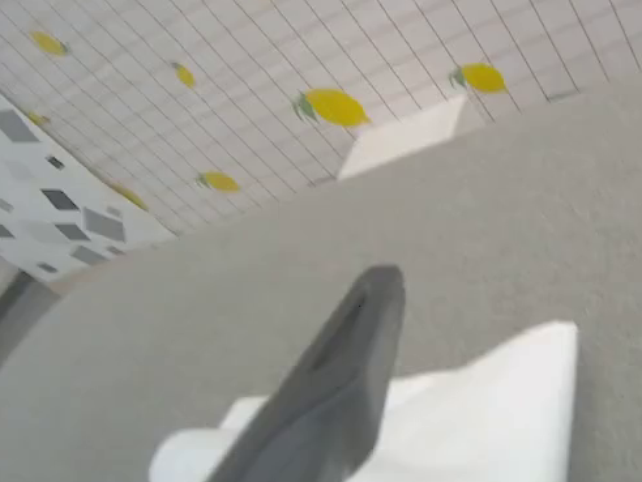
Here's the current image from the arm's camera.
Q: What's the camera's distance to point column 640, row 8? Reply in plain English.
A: That's 762 mm.
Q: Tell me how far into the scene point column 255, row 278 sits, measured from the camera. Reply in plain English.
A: I'd estimate 454 mm.
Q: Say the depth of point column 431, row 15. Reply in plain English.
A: Its depth is about 902 mm.
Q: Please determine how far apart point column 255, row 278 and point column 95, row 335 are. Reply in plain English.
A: It's about 188 mm.
